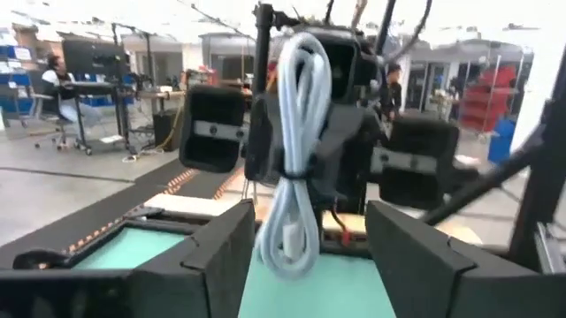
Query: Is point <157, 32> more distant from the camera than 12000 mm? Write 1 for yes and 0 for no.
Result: 0
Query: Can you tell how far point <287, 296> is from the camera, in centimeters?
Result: About 45.4 cm.
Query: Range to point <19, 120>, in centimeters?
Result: About 474.4 cm.
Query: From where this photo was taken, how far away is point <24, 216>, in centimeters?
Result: About 232.7 cm.
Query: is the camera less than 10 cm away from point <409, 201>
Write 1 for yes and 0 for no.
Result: 0
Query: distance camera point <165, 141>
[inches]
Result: About 170.6 in.
